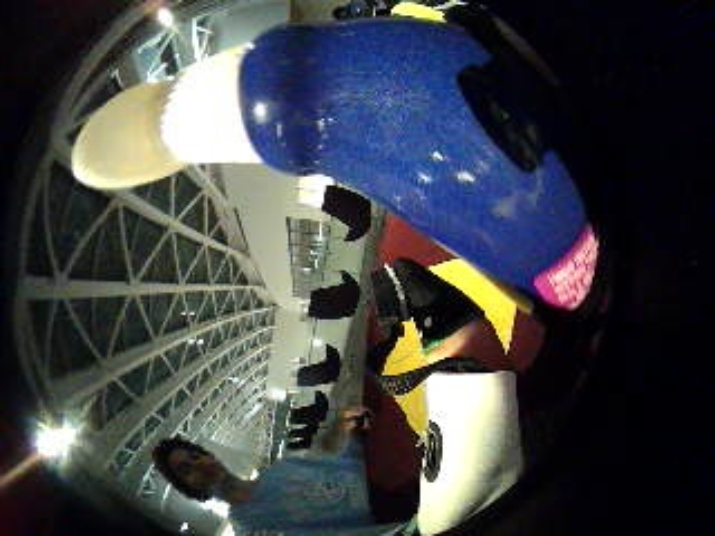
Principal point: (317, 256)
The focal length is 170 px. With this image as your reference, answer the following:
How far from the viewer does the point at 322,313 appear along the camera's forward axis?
2270mm

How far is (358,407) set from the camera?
35.7 centimetres
